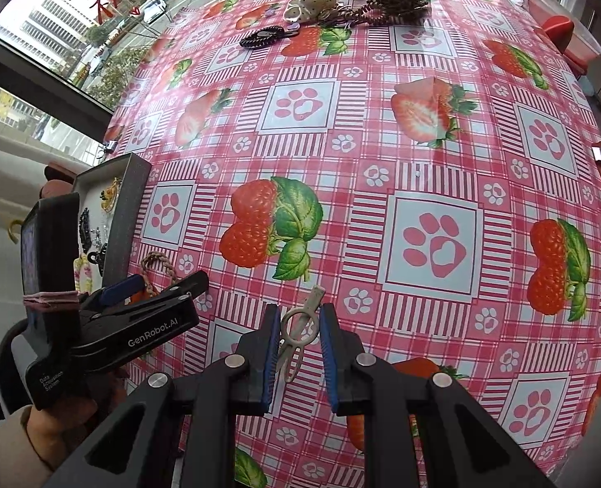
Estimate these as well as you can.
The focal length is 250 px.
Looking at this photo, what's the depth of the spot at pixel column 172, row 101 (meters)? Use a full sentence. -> Relative to the camera, the spot at pixel column 172, row 101 sits at a depth of 0.298 m.
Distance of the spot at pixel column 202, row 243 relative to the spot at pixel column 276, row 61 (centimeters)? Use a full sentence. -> The spot at pixel column 276, row 61 and the spot at pixel column 202, row 243 sit about 23.0 cm from each other.
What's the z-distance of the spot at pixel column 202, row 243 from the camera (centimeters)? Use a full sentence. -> In this image, the depth of the spot at pixel column 202, row 243 is roughly 22.2 cm.
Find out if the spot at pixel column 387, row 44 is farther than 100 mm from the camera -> Yes
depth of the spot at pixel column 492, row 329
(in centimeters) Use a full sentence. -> Relative to the camera, the spot at pixel column 492, row 329 sits at a depth of 13.6 cm.
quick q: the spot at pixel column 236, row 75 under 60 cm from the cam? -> Yes
